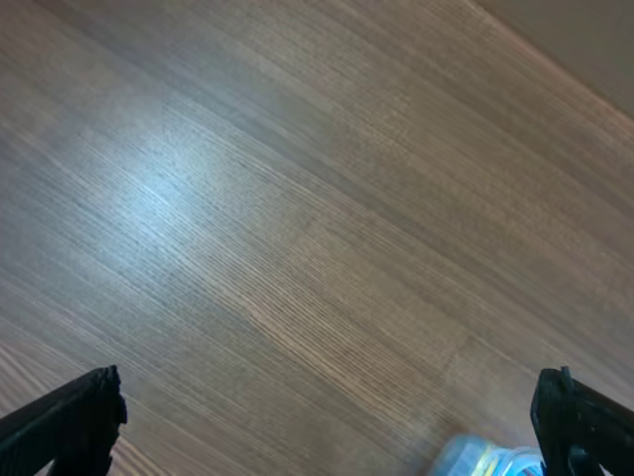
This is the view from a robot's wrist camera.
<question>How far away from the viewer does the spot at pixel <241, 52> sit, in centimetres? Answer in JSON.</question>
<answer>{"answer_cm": 40.1}</answer>
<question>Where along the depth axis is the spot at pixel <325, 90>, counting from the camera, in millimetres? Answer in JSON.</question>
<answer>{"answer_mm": 401}</answer>
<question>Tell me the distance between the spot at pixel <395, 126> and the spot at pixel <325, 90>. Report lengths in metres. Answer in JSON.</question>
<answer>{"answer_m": 0.074}</answer>
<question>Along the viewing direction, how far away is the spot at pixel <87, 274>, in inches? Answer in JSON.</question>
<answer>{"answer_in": 13.5}</answer>
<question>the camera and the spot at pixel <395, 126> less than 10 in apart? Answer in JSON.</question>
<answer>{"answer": false}</answer>
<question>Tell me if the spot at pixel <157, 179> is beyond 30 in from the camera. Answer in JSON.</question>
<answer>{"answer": false}</answer>
